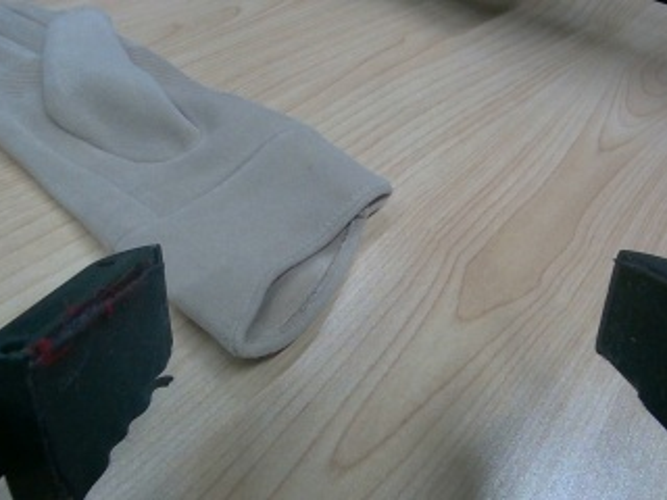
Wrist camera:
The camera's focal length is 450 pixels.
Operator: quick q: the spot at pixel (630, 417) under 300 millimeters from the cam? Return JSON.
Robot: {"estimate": true}
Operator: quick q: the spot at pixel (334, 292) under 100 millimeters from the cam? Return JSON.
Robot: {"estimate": false}
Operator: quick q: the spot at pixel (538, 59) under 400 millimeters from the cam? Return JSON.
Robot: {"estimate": true}
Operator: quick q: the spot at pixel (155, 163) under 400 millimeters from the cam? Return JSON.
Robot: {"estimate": true}
